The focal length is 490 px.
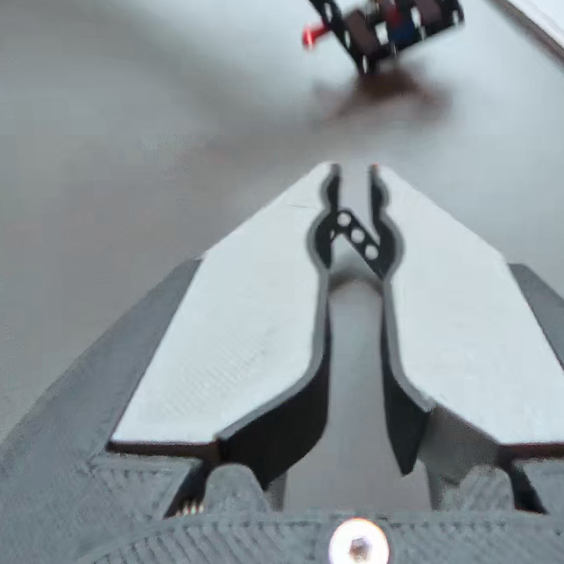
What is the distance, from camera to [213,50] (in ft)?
0.842

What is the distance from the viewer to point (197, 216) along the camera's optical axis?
0.722 feet

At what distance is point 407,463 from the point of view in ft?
0.517

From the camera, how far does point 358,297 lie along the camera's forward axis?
0.623ft

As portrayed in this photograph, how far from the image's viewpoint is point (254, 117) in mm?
234

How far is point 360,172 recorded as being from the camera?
0.210 m

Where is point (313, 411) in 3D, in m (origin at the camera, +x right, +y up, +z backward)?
(0.005, -0.019, -0.076)

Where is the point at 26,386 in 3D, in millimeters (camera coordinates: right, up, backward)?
(-93, -37, -209)

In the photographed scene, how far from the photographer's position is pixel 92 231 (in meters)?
0.229

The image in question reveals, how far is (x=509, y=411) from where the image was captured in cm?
6.7

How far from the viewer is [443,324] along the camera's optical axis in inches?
3.16
